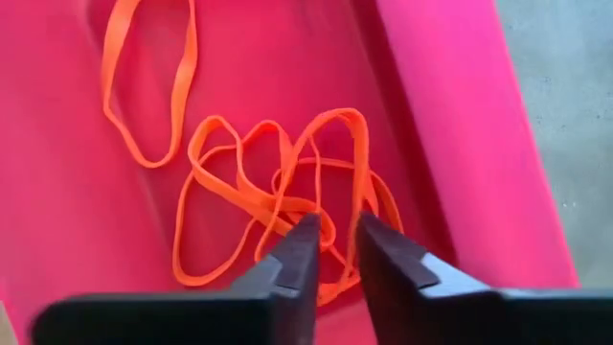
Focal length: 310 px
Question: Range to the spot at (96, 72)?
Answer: About 123 mm.

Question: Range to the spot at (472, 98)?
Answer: About 91 mm.

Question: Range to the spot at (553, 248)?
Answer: About 82 mm.

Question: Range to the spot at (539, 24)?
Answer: About 1085 mm.

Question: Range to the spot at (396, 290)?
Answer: About 69 mm.

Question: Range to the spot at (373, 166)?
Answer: About 137 mm.

